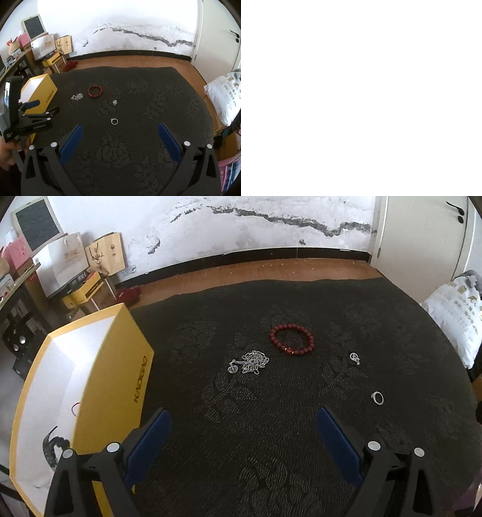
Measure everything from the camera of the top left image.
Measured from the camera, the closer of pixel <64, 142> and the earring at <115, 102> is pixel <64, 142>.
The depth of pixel <80, 56> is 61.2 in.
The range from the camera to pixel <95, 35> is 48.9 in.
Of pixel <113, 141> and pixel <122, 96>, the one farther from the camera is pixel <122, 96>.
Comparing pixel <106, 138> with pixel <176, 147>, the nearer to the camera is pixel <176, 147>.
Pixel <176, 147> and the earring at <115, 102> are 10.4 in apart.
